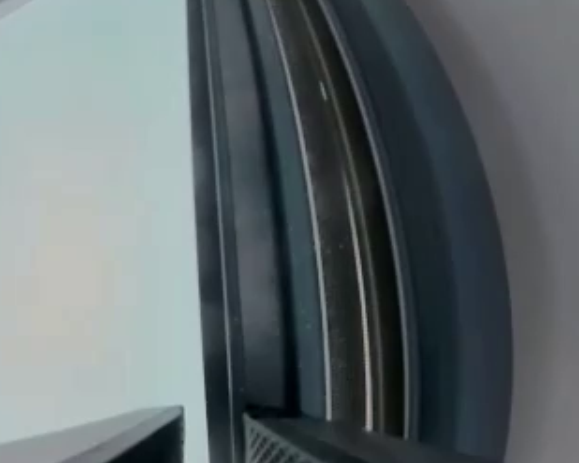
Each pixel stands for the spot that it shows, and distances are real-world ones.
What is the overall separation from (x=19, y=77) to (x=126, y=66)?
17.1 centimetres

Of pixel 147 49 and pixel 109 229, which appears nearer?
pixel 109 229

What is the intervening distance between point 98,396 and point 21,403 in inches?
3.87

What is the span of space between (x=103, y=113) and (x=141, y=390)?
0.907 ft

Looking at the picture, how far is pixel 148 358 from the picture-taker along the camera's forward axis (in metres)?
0.198

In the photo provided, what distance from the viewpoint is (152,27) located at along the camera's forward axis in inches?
10.90

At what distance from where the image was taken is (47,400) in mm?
172

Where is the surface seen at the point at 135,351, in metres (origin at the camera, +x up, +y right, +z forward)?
(-0.100, -0.125, 0.198)

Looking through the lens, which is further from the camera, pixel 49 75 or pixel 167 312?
pixel 49 75

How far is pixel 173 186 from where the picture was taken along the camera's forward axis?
9.21 inches

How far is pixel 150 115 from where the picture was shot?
24.8 centimetres

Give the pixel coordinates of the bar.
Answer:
(214, 169)

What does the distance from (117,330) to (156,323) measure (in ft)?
0.124

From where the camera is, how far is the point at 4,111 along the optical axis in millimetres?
234

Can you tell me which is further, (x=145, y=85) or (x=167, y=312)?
(x=145, y=85)

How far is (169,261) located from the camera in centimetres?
21.9

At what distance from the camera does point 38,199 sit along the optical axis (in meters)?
0.216

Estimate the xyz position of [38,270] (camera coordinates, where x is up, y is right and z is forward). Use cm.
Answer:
(-3.2, -23.7, 20.0)
